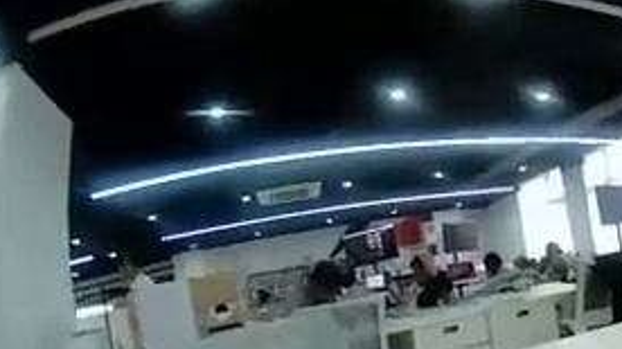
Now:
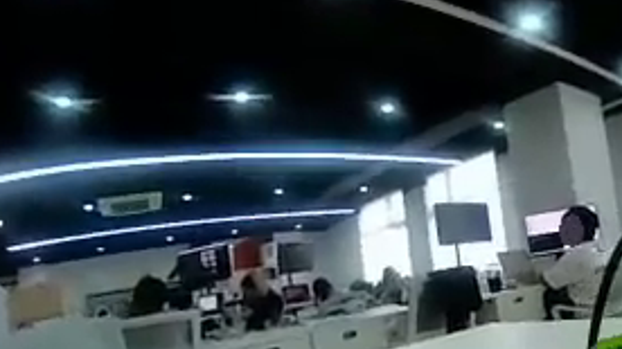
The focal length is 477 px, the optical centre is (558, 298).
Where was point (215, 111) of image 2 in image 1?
[364, 108]
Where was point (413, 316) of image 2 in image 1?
[580, 294]
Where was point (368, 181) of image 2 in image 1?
[526, 161]
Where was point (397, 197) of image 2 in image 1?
[556, 174]
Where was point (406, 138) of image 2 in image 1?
[560, 121]
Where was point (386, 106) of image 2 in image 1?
[537, 94]
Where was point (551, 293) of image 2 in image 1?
out of view
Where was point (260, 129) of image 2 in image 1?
[411, 121]
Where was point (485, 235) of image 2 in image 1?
out of view
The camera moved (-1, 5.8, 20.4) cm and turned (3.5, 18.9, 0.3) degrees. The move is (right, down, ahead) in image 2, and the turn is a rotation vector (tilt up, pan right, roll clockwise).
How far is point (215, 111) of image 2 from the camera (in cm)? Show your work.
In image 1: (364, 108)
Lens distortion: too large to triangulate
Depth by eye: about 320.9 cm
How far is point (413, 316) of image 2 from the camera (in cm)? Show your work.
In image 1: (580, 294)
Lens distortion: small
With the camera's turn undone = (580, 294) rotated by (-3.5, -18.9, -0.3) degrees = (419, 324)
Disparity in y = 324 - 316 = 8 px, too small to triangulate
Depth by eye: about 225.9 cm
